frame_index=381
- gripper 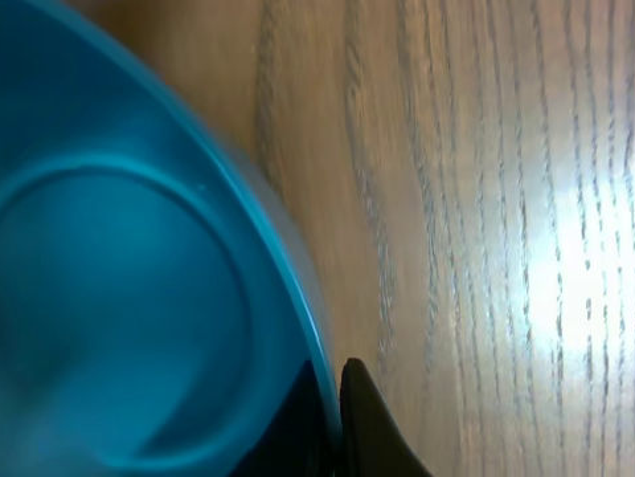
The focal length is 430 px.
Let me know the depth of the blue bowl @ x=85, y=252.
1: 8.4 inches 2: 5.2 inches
2

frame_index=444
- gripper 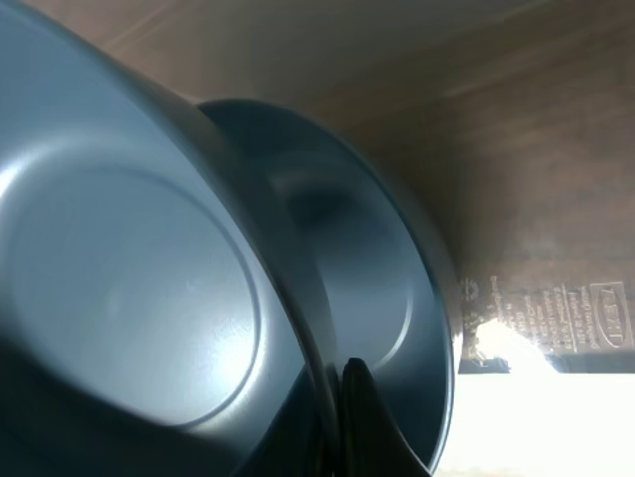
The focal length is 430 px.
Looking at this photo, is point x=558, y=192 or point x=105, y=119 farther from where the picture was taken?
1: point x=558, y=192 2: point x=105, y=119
1

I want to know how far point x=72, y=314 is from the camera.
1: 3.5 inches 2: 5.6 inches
2

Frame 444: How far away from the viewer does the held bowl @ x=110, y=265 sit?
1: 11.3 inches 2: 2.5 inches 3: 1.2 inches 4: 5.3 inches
4

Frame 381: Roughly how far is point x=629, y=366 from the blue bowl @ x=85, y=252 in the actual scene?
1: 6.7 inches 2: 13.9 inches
1

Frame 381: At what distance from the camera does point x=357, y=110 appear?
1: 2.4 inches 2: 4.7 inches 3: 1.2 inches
2

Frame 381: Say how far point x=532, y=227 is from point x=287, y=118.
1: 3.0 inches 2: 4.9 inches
1

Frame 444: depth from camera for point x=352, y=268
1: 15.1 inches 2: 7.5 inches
2

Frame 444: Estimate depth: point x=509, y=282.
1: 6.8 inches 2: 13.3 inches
1

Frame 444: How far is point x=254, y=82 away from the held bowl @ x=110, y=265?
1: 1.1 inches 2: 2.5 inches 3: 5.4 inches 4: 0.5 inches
3

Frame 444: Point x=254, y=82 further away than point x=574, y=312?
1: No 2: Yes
2

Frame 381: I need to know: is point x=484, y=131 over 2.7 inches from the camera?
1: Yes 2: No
1

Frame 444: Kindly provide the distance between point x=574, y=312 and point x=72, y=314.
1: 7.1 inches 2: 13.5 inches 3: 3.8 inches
1

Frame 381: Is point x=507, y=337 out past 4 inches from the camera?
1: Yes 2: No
1

